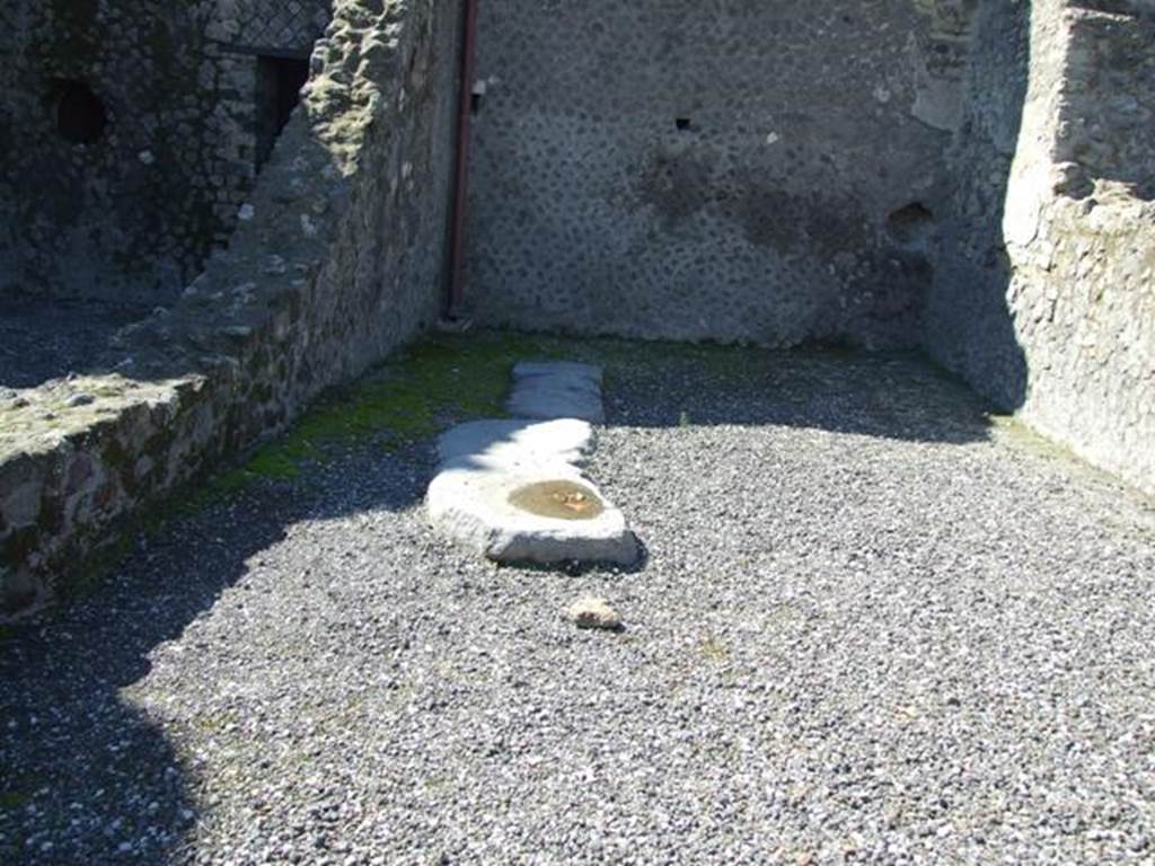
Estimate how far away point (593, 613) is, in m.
3.939
